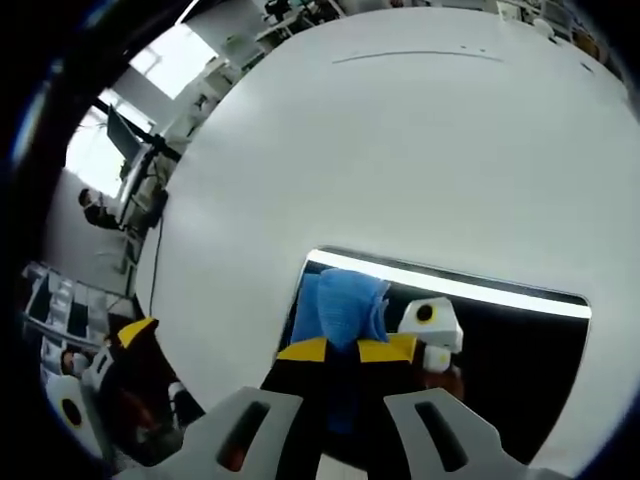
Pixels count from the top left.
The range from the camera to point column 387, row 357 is 8.1 cm.
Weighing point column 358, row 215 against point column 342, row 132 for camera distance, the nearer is point column 358, row 215.
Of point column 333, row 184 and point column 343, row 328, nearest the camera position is point column 343, row 328.
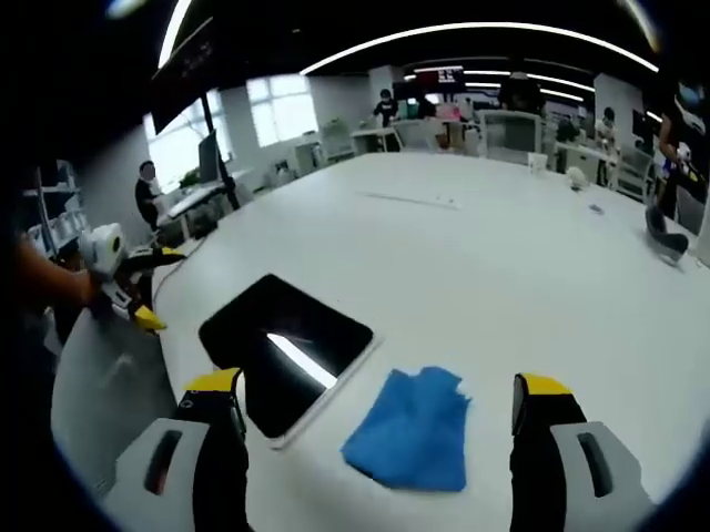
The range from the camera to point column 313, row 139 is 446.3 cm.
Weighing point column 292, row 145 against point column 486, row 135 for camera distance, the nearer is point column 486, row 135.
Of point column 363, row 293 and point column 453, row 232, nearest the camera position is point column 363, row 293.
